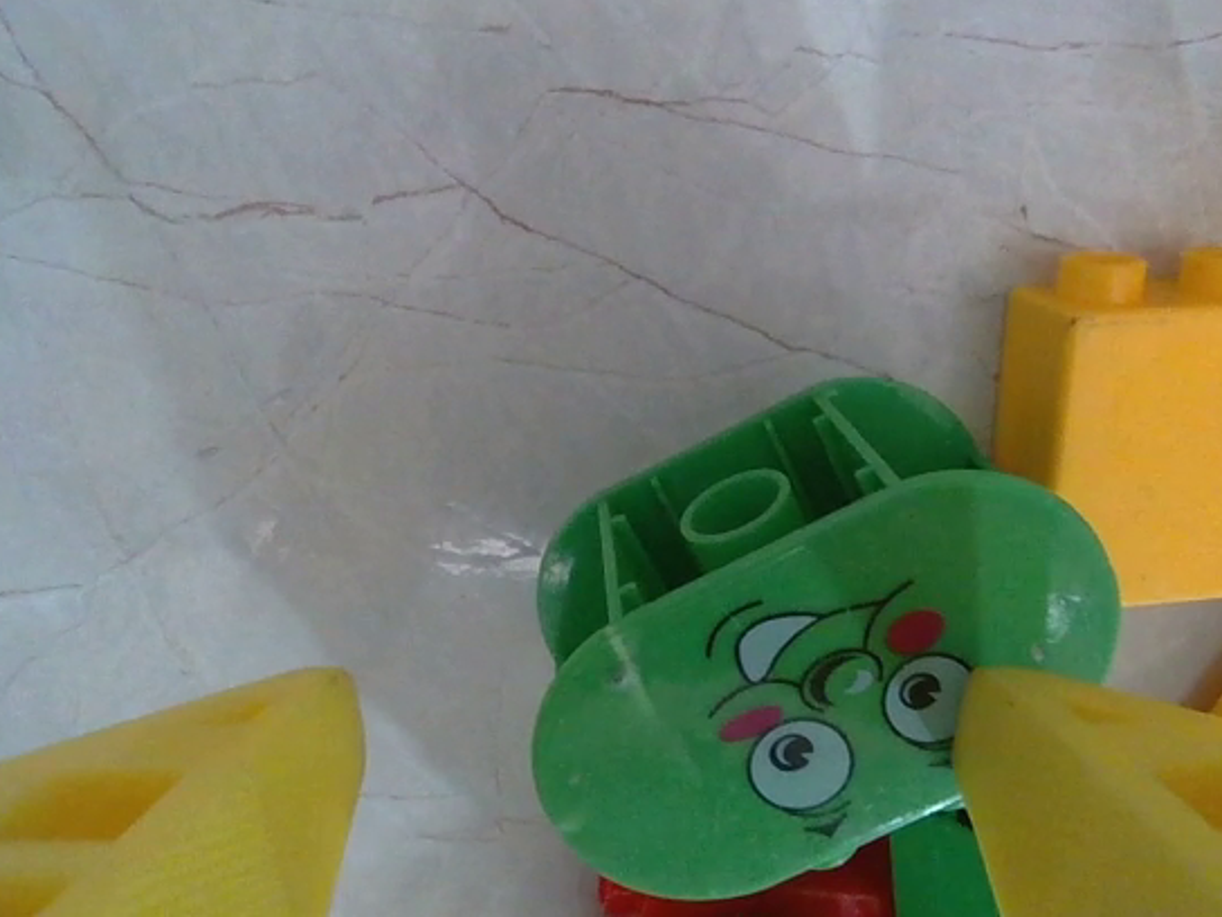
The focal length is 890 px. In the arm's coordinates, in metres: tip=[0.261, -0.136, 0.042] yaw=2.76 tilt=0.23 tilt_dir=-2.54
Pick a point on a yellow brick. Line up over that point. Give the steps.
Yellow brick: at (1162, 434)
Spot straight below the gripper: (661, 714)
Error right in the image ≈ 0.060 m
Error up in the image ≈ 0.025 m
Image right, in the arm's axes = (cos(yaw), sin(yaw)) = (cos(2.76), sin(2.76)) = (-0.928, 0.372)
Image up, in the arm's axes = (-sin(yaw), cos(yaw)) = (-0.372, -0.928)
Move = error right × image right + error up × image up = 0.060 × (-0.928, 0.372) + 0.025 × (-0.372, -0.928) = (-0.065, -0.001) m
New position = tip + move = (0.261, -0.136) + (-0.065, -0.001) = (0.196, -0.137) m
Length of the move = √((-0.065)² + (-0.001)²) = 0.065 m
Already lined up (within 0.02 m)? 0.065 ≥ 0.02, so no
